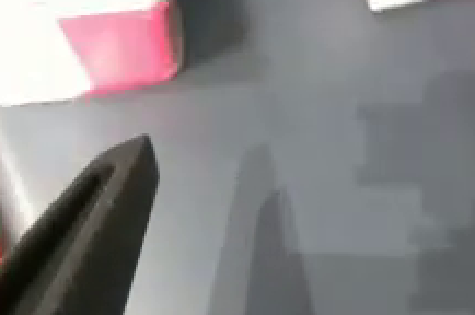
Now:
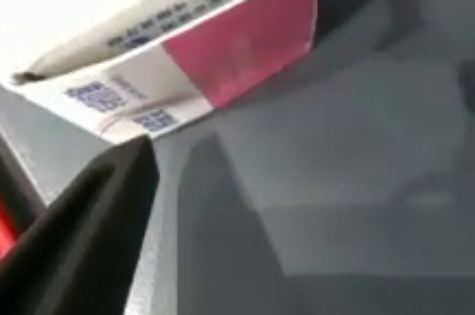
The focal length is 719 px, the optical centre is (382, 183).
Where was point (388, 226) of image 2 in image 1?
[229, 216]
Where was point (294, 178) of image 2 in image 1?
[161, 163]
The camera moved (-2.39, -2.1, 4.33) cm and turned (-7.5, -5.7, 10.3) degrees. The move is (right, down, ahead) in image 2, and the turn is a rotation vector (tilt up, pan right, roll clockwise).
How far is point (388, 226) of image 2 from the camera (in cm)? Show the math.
Match in image 1: (229, 216)
Lens distortion: small
Without the rotation = (229, 216) rotated by (7.5, 5.7, -10.3) degrees = (302, 142)
Parallax in x = 302 - 388 = -86 px
Pixels from centre = 302 - 382 = -80 px
Depth = (focal length · move right - pixels from centre · move ahead) / parallax = (719 · (-2.39) - (-80) · 4.33) / (-86) = (-1718.41 - (-346.4)) / (-86) = -1372.01 / (-86) = 16.0 cm
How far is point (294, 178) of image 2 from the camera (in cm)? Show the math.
Match in image 1: (161, 163)
Lens distortion: small
Without the rotation = (161, 163) rotated by (7.5, 5.7, -10.3) degrees = (227, 103)
Parallax in y = 103 - 178 = -75 px
Pixels from centre = 103 - 183 = -80 px
Depth = (focal length · move down - pixels from centre · move ahead) / parallax = (719 · (-2.1) - (-80) · 4.33) / (-75) = (-1509.9 - (-346.4)) / (-75) = -1163.5 / (-75) = 15.5 cm
